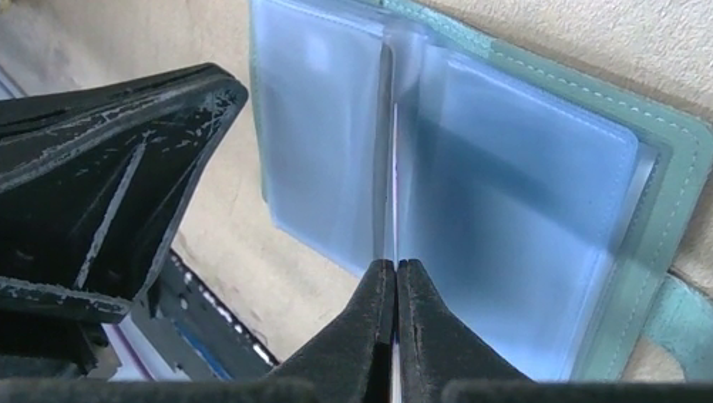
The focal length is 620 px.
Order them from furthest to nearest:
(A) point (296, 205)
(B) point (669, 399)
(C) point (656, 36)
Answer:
(A) point (296, 205), (C) point (656, 36), (B) point (669, 399)

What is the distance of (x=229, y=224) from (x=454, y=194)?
0.570 ft

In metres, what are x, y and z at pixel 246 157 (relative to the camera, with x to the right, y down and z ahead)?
(-0.049, -0.020, 0.282)

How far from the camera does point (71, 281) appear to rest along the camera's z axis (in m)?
0.188

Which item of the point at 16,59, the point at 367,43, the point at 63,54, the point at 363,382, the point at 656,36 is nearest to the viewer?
the point at 363,382

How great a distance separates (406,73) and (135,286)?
0.111 metres

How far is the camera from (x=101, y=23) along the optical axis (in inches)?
13.44

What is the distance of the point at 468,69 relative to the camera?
0.154m

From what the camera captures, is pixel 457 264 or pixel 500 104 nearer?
pixel 500 104

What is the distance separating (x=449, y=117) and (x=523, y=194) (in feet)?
0.093

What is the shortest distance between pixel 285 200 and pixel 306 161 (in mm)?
25

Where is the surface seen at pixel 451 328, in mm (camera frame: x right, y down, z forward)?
(15, 20, 97)

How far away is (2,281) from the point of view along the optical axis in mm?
169

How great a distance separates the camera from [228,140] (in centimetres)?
28.8

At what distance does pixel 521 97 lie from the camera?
0.480 feet

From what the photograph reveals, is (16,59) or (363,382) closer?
(363,382)

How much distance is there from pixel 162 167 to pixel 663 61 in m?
0.147

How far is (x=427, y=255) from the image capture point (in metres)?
0.194

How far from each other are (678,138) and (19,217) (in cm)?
16.9

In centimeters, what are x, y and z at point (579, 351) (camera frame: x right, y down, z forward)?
(6.2, 4.1, 16.6)

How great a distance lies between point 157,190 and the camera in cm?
20.4

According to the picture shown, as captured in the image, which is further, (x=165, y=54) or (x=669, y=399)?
(x=165, y=54)

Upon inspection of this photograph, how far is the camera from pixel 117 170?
190mm
